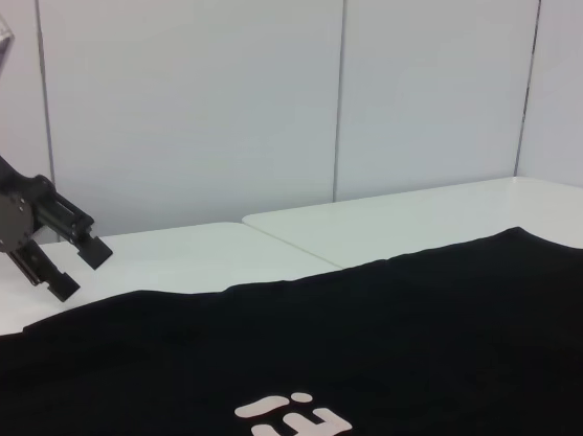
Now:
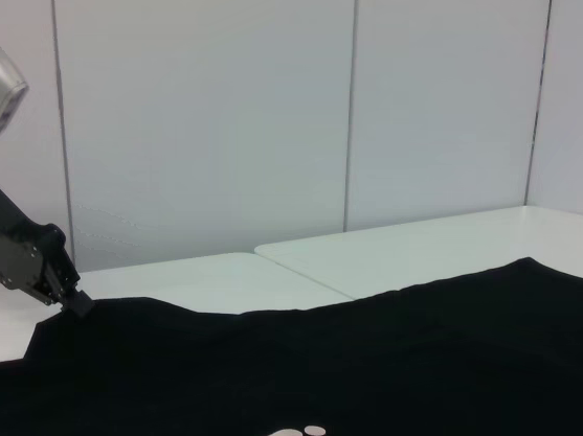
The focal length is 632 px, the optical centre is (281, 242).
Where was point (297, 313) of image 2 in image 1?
[285, 283]
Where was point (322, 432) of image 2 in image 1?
[309, 398]
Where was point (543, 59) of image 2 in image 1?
[535, 26]
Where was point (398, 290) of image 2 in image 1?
[386, 259]
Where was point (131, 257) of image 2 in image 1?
[117, 227]
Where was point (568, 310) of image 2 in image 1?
[556, 278]
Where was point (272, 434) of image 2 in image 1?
[259, 401]
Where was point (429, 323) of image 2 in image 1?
[417, 292]
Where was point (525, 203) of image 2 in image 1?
[515, 174]
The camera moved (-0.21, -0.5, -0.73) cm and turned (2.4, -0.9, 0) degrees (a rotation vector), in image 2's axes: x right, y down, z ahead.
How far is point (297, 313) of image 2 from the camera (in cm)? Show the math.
Match in image 1: (285, 283)
Lens distortion: small
Corrected for the turn = (285, 283) rotated by (-2.4, 0.9, 0) degrees = (295, 310)
Shift in y = 310 - 313 = -3 px, too small to triangulate
Depth by eye ~ 60.5 cm
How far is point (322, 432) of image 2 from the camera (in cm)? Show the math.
Match in image 1: (309, 398)
Lens distortion: small
Corrected for the turn = (309, 398) rotated by (-2.4, 0.9, 0) degrees = (319, 427)
Shift in y = 427 - 432 = -5 px, too small to triangulate
Depth by eye ~ 40.3 cm
